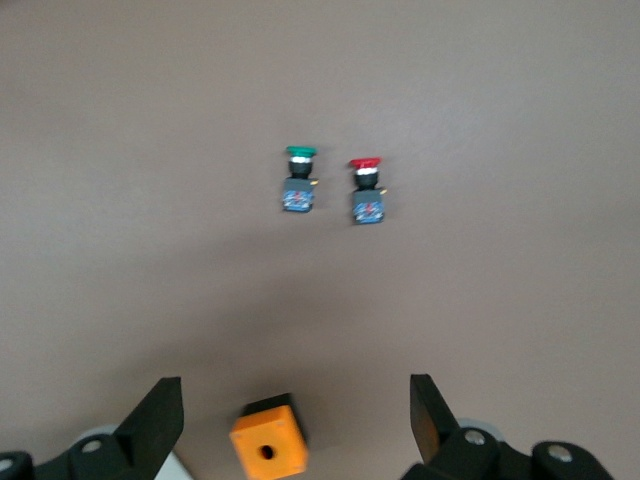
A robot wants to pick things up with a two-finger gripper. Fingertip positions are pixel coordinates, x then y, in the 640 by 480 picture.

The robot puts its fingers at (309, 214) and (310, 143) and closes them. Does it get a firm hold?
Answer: Yes

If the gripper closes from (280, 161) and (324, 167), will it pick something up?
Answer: Yes

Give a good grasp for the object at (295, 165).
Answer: [[280, 177], [326, 181]]

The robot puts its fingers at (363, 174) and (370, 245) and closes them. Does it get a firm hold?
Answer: No

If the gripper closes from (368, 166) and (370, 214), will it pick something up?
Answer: No

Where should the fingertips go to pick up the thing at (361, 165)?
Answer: [[345, 191], [393, 189]]

